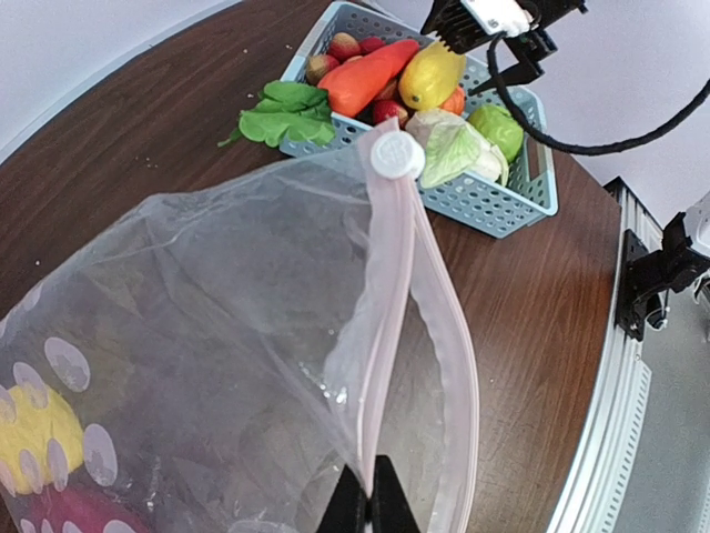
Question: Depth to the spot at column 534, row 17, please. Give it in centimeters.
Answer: I'd estimate 23.4 cm.

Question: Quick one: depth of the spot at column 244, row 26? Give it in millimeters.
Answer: About 412 mm.

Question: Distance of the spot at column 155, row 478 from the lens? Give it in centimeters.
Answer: Depth: 22.4 cm.

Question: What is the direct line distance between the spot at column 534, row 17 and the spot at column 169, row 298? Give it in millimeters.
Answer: 382 mm or so.

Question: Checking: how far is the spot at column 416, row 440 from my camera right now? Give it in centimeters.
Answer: It's about 30.3 cm away.

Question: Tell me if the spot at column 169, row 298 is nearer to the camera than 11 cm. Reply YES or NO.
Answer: NO.

